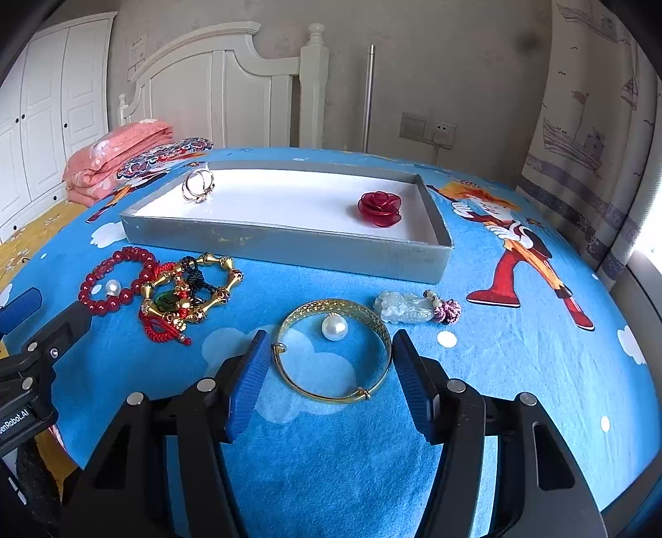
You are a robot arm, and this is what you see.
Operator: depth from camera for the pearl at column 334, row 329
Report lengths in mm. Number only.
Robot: 130
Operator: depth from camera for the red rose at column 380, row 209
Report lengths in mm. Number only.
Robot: 227
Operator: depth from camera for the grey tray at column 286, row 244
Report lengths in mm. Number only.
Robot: 172
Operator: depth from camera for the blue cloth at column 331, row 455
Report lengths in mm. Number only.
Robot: 87
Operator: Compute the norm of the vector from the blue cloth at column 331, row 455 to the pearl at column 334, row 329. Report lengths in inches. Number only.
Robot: 2.5
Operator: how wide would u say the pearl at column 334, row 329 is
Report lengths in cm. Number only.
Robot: 1.4
